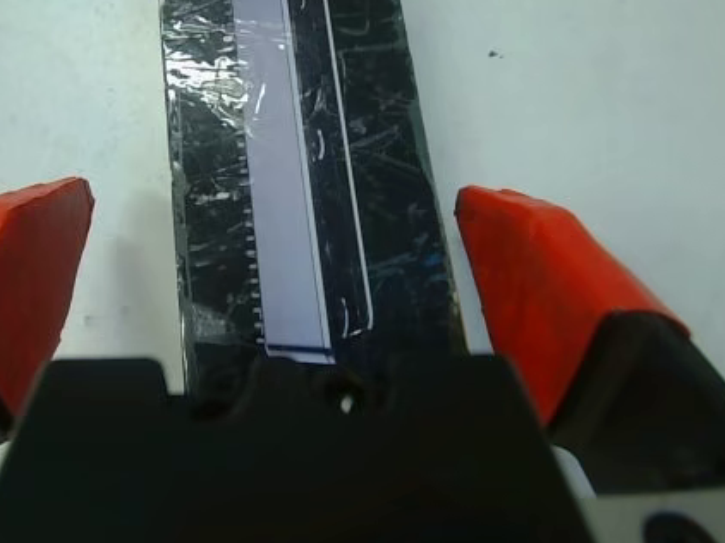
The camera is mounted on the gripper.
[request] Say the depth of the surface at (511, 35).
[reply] About 145 mm
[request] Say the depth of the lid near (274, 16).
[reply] About 109 mm
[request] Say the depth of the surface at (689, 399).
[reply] About 73 mm
